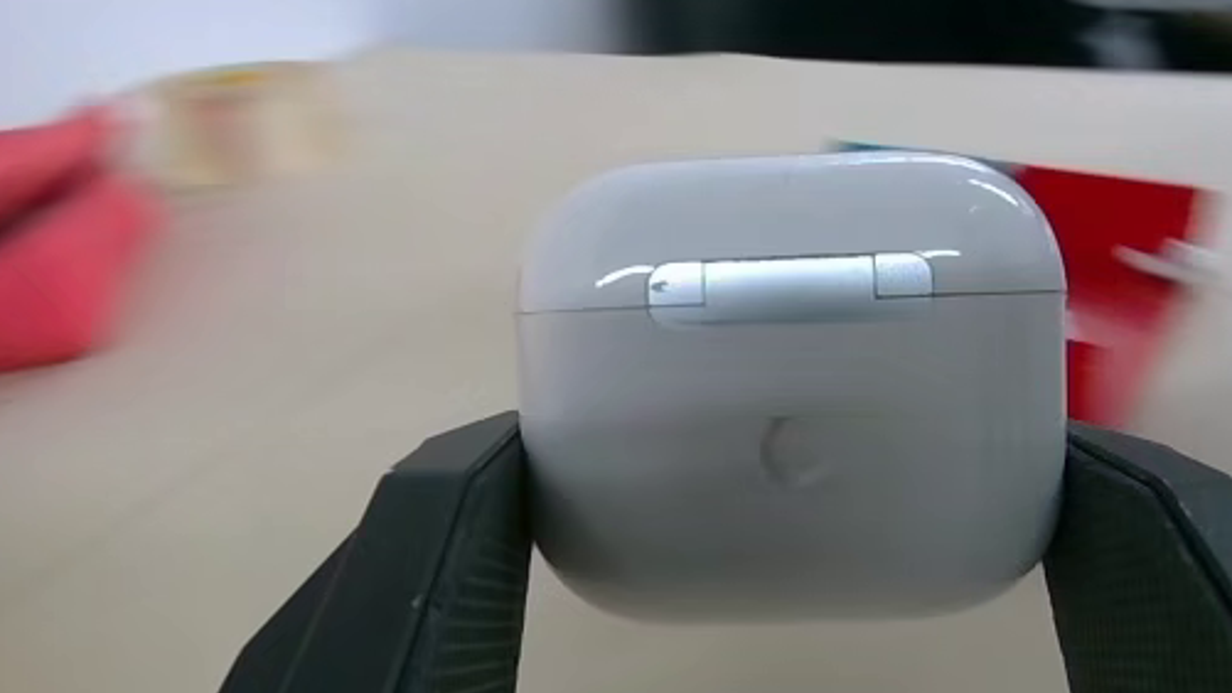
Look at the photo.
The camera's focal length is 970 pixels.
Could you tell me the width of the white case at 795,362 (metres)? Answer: 0.049 metres.
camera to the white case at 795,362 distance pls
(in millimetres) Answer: 85 millimetres.
